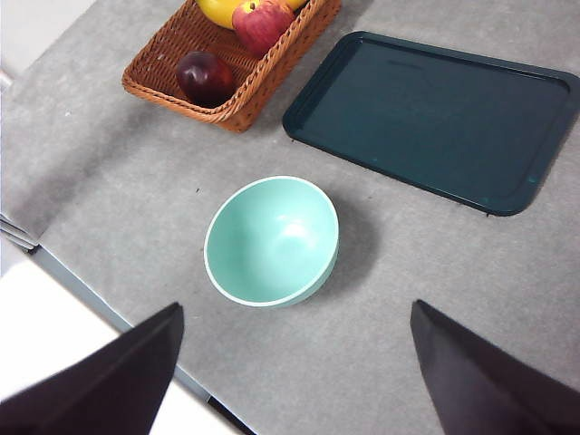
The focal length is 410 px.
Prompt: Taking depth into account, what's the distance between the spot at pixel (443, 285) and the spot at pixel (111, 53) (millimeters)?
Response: roughly 614 mm

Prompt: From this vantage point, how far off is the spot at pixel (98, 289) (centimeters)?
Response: 44.3 cm.

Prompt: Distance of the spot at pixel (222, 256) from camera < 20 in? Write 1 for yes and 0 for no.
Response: 1

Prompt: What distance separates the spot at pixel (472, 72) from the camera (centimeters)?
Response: The camera is 42.2 cm from the spot at pixel (472, 72).

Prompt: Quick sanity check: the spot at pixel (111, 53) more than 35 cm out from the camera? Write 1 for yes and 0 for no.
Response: 1

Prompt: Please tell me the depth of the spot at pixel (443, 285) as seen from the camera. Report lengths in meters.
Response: Close to 0.336 m.

